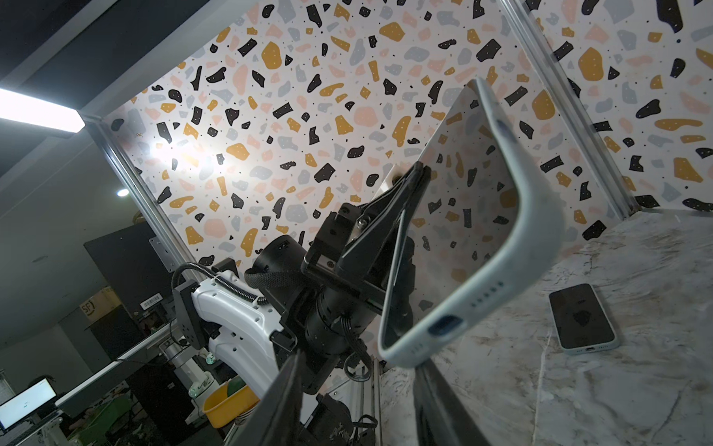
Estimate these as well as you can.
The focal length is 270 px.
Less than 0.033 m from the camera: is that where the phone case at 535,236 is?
nope

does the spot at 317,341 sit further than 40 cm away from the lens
nope

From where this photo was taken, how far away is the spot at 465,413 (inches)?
Roughly 2.7 in.

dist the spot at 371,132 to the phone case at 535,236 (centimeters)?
I get 69.0 cm.

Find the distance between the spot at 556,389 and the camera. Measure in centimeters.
Close to 38.7 cm.

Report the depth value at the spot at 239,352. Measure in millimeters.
Close to 405 mm.

